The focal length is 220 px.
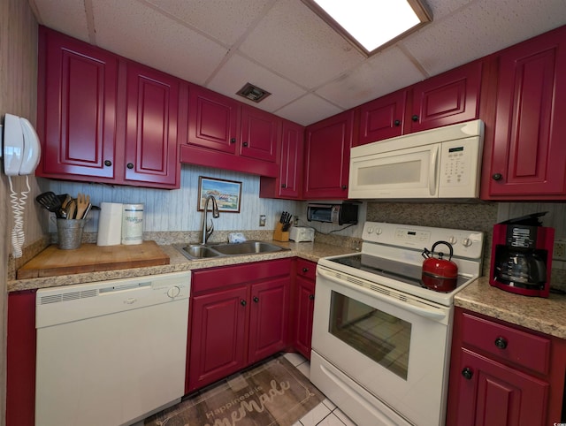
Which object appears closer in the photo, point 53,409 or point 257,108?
point 53,409

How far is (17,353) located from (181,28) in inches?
64.9

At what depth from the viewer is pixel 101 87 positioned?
128 cm

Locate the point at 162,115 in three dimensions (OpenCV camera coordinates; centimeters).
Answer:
(-82, -67, 148)

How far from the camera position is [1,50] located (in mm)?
773

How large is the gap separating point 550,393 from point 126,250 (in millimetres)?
2052

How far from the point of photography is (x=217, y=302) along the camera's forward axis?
1.43 m

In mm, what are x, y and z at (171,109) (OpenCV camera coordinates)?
(-778, -723, 1508)

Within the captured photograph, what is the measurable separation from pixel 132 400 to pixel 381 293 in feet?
4.74

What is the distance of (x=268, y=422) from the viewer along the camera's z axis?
4.14 feet

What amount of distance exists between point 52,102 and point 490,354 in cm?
242

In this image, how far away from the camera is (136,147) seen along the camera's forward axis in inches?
55.2

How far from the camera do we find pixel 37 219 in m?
1.21

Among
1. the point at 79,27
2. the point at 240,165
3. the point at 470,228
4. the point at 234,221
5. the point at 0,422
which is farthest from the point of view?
the point at 234,221

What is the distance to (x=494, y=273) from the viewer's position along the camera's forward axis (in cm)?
112

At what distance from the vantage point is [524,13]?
91 cm

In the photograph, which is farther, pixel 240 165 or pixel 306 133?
pixel 306 133

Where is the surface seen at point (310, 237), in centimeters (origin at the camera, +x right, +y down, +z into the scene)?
(29, 26, 229)

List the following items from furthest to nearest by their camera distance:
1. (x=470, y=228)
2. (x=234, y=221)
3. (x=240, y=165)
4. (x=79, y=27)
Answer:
(x=234, y=221)
(x=240, y=165)
(x=470, y=228)
(x=79, y=27)

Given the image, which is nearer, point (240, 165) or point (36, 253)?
point (36, 253)

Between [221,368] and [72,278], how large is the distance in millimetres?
1052

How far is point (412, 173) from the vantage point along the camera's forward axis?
137 centimetres

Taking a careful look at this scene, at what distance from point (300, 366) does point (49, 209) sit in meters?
1.97
